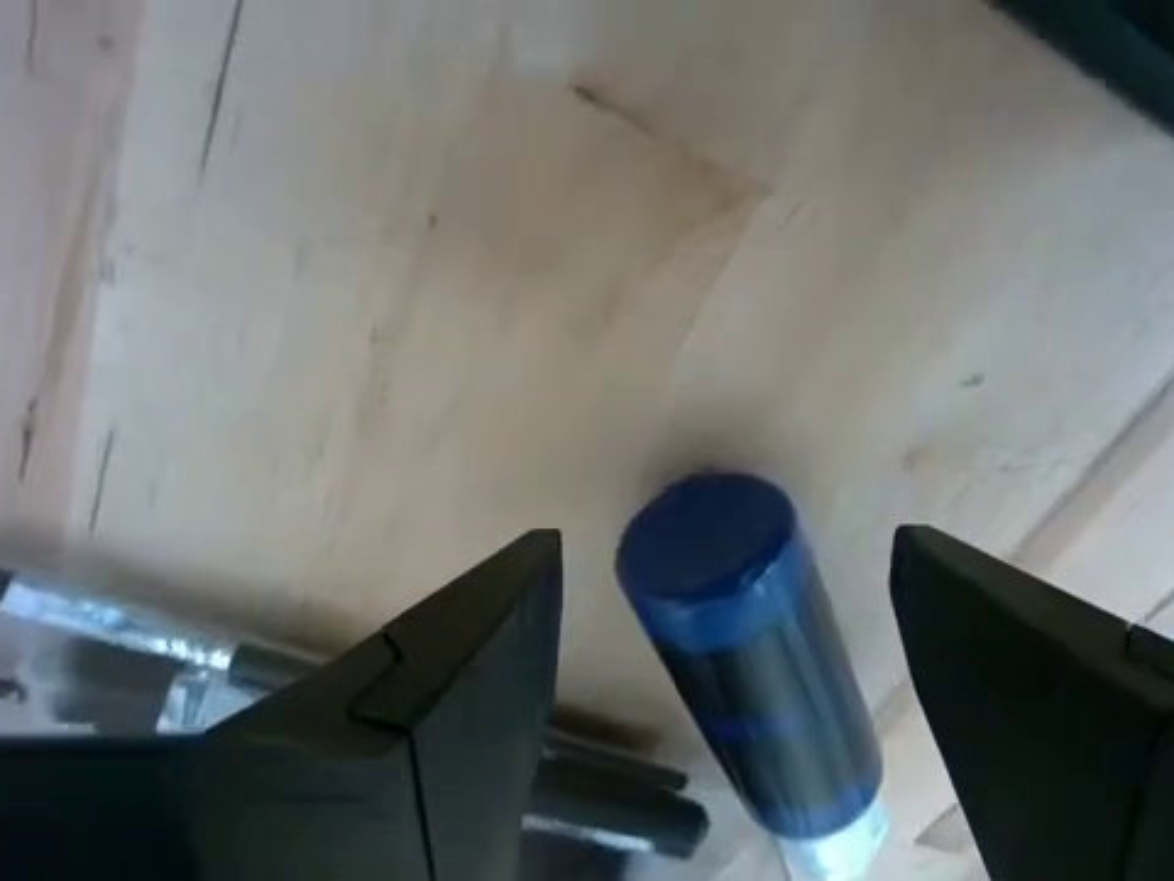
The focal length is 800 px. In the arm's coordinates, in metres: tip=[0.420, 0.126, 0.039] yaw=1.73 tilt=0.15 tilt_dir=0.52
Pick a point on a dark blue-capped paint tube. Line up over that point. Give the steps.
Dark blue-capped paint tube: at (749, 642)
Where the gripper would land: (715, 422)
Gap right in the image: about 0.003 m
Gap up in the image: about -0.024 m
Image right, in the arm's axes = (cos(yaw), sin(yaw)) = (cos(1.73), sin(1.73)) = (-0.159, 0.987)
Image up, in the arm's axes = (-sin(yaw), cos(yaw)) = (-0.987, -0.159)
Move = gap right * image right + gap up * image up = 0.003 * (-0.159, 0.987) + (-0.024) * (-0.987, -0.159) = (0.023, 0.007) m
Target = tip + move = (0.420, 0.126) + (0.023, 0.007) = (0.443, 0.133) m
Distance to move = sqrt(0.023^2 + 0.007^2) = 0.024 m
Lined up to begin with (within 0.02 m)? 0.024 >= 0.02, so no
